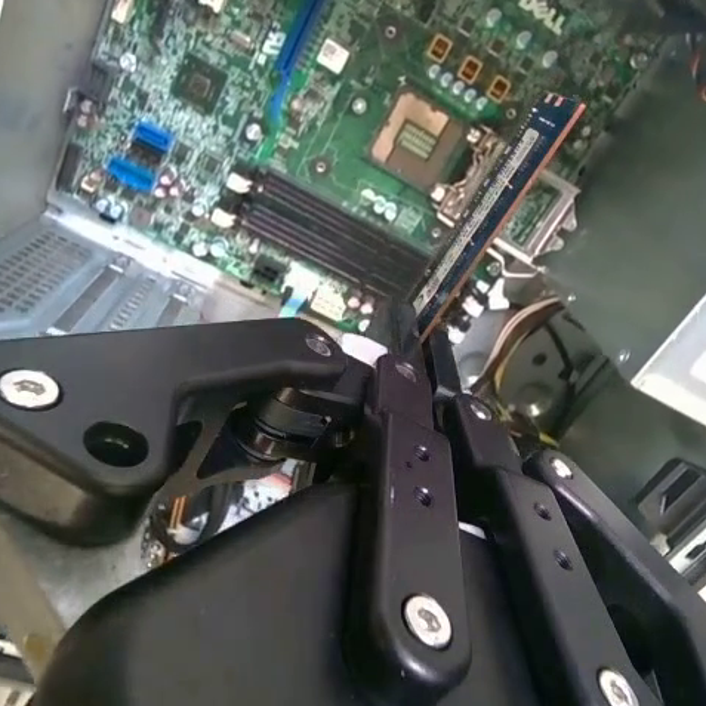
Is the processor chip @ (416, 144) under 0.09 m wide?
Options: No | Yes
Yes

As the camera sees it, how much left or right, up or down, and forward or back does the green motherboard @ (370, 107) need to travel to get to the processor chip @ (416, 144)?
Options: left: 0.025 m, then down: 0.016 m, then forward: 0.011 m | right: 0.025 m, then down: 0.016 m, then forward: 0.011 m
right: 0.025 m, then down: 0.016 m, then forward: 0.011 m

